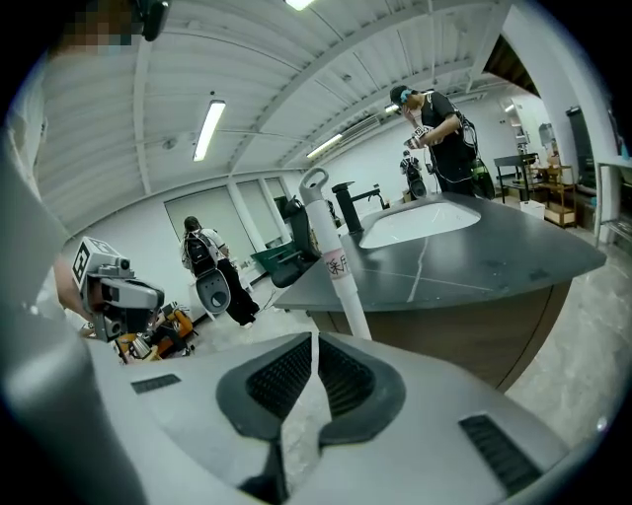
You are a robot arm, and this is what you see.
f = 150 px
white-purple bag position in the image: not in frame
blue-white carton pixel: not in frame
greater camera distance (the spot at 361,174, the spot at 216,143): spot at 361,174
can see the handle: yep
